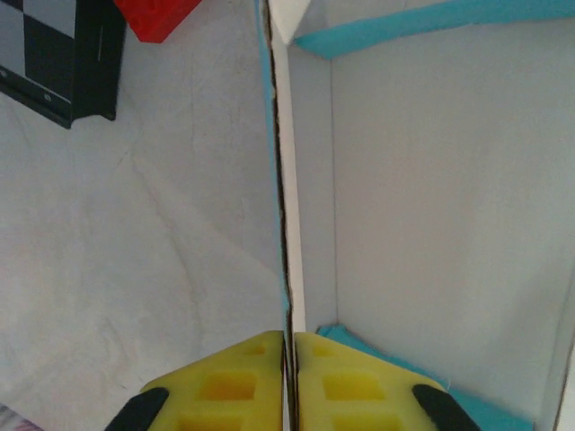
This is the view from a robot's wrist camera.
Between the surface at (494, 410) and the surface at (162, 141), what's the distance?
31.6 centimeters
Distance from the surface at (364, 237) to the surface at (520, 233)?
9.0 centimeters
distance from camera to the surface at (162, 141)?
26.6 centimeters
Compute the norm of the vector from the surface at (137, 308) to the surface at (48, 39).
24.4 centimeters
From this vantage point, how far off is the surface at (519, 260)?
20.9 centimeters
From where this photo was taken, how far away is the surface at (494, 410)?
25.4 centimeters
